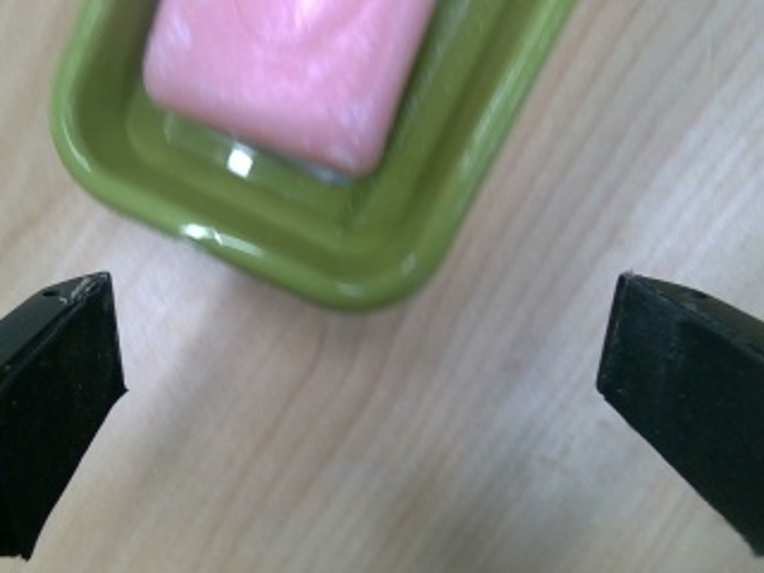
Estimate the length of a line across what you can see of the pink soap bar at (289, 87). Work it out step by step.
Real size ≈ 5.2 cm
Edge pixels: (146, 87), (402, 87)
Apparent size = 402 - 146 = 256 px
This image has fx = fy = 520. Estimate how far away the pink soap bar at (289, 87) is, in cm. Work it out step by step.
Depth = focal length * real size / apparent size = 520 * 5.2 / 256 = 10.6 cm
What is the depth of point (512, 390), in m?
0.151
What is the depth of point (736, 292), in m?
0.142
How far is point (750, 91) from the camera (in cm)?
13.4
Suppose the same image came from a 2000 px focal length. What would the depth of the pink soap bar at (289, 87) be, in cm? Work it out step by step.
Depth = focal length * real size / apparent size = 2000 * 5.2 / 256 = 40.6 cm
